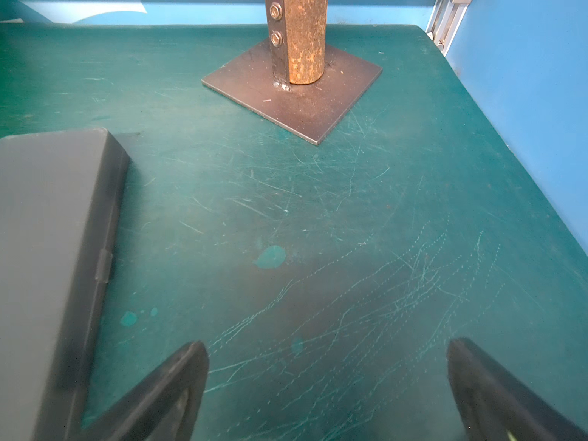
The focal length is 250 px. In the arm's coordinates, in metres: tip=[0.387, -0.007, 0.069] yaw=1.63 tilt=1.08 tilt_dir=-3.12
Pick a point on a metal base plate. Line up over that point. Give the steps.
Metal base plate: pixel (293, 98)
Spot straight below the gripper: (314, 377)
Gap right in the image ≈ -0.031 m
Gap up in the image ≈ 0.227 m
Image right, in the arm's axes = (cos(yaw), sin(yaw)) = (cos(1.63), sin(1.63)) = (-0.059, 0.998)
Image up, in the arm's axes = (-sin(yaw), cos(yaw)) = (-0.998, -0.059)
Move = gap right × image right + gap up × image up = -0.031 × (-0.059, 0.998) + 0.227 × (-0.998, -0.059) = (-0.225, -0.044) m
Target = tip + move = (0.387, -0.007) + (-0.225, -0.044) = (0.162, -0.051) m
Distance to move = √((-0.225)² + (-0.044)²) = 0.229 m
Lined up before moving (within 0.02 m)? 0.229 ≥ 0.02, so no
